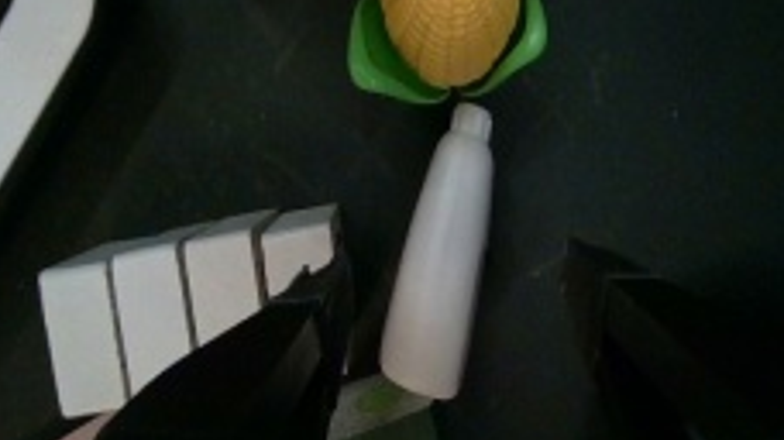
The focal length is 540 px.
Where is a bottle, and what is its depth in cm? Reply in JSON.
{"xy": [428, 328], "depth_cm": 16.6}
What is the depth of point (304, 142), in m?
0.214
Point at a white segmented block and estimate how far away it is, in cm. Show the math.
Pixel: (225, 283)
Opposite edges: (187, 276), (263, 276)
Size in the image = 263 - 187 = 76 px
True size ≈ 2.5 cm
Depth = focal length · true size / size in the image = 540 · 2.5 / 76 = 17.8 cm
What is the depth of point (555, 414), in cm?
22.2
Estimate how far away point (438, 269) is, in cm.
16.7
